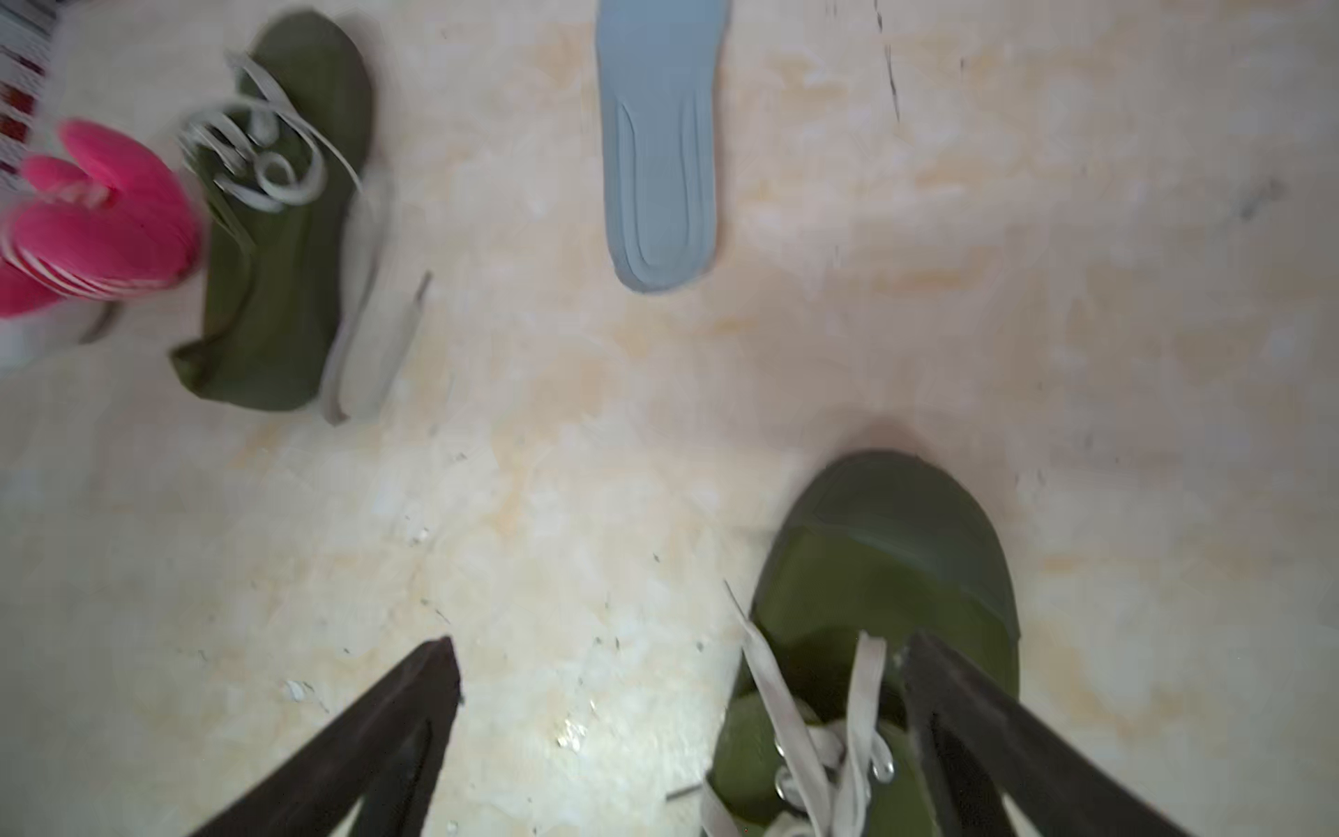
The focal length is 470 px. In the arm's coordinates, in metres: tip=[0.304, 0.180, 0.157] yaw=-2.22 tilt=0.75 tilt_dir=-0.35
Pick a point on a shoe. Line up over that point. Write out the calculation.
Shoe: at (886, 562)
Spot straight below the gripper: (753, 597)
Offset right in the picture ≈ 0.057 m
Offset up in the picture ≈ 0.018 m
Picture right, in the arm's axes = (cos(yaw), sin(yaw)) = (cos(-2.22), sin(-2.22)) = (-0.605, -0.797)
Picture up, in the arm's axes = (-sin(yaw), cos(yaw)) = (0.797, -0.605)
Move = offset right * picture right + offset up * picture up = 0.057 * (-0.605, -0.797) + 0.018 * (0.797, -0.605) = (-0.020, -0.056) m
New position = tip + move = (0.304, 0.180) + (-0.020, -0.056) = (0.284, 0.124) m
Length of the move = sqrt((-0.020)^2 + (-0.056)^2) = 0.059 m
Lined up to begin with (within 0.02 m)? 0.059 >= 0.02, so no
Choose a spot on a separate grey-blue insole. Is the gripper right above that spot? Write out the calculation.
Separate grey-blue insole: at (657, 39)
Spot straight below the gripper: (753, 597)
Offset right in the picture ≈ -0.046 m
Offset up in the picture ≈ 0.309 m
Picture right, in the arm's axes = (cos(yaw), sin(yaw)) = (cos(-2.22), sin(-2.22)) = (-0.605, -0.797)
Picture up, in the arm's axes = (-sin(yaw), cos(yaw)) = (0.797, -0.605)
Move = offset right * picture right + offset up * picture up = -0.046 * (-0.605, -0.797) + 0.309 * (0.797, -0.605) = (0.274, -0.150) m
New position = tip + move = (0.304, 0.180) + (0.274, -0.150) = (0.578, 0.030) m
Length of the move = sqrt(0.274^2 + (-0.150)^2) = 0.312 m
Lined up (within 0.02 m)? 0.312 >= 0.02, so no
